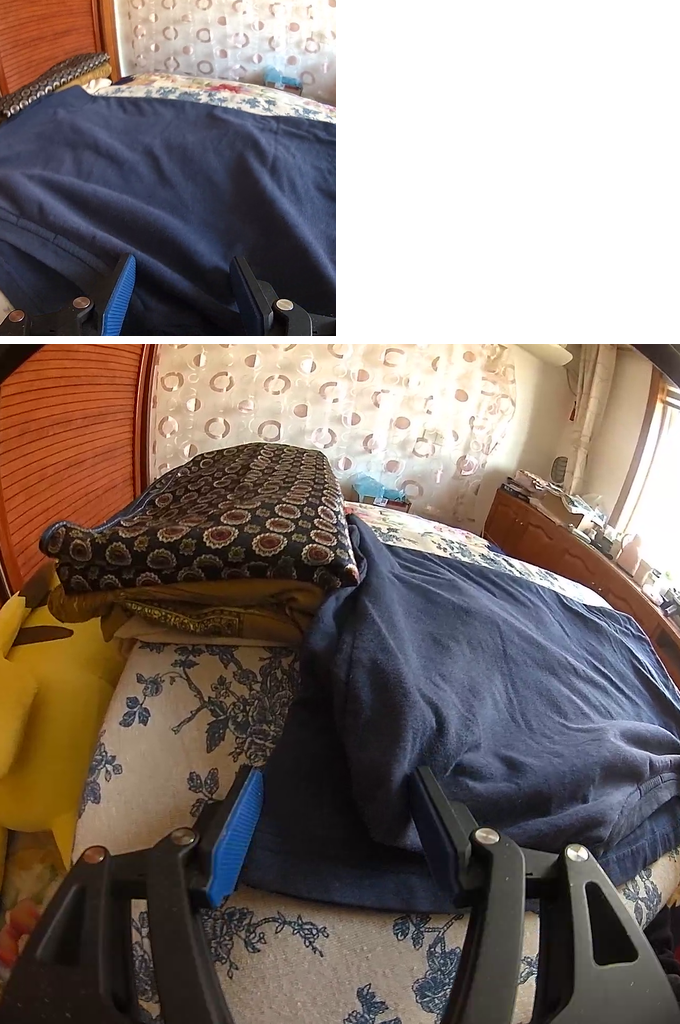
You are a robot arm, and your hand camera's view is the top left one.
Estimate the distance between the camera and the surface at [89, 46]. I need it in cm. Just the number.
116.2

the depth at the surface at [332, 69]? I need it in cm. Just the number.
145.7

Is the camera closer to the surface at [263, 154] than to the surface at [252, 118]?
Yes

Tell me the distance from the viewpoint to the surface at [289, 85]. I need it in cm. Just the number.
158.9

Work out how far the surface at [152, 257] is from the camera's viewpoint. I need it in cm. Just the number.
13.5

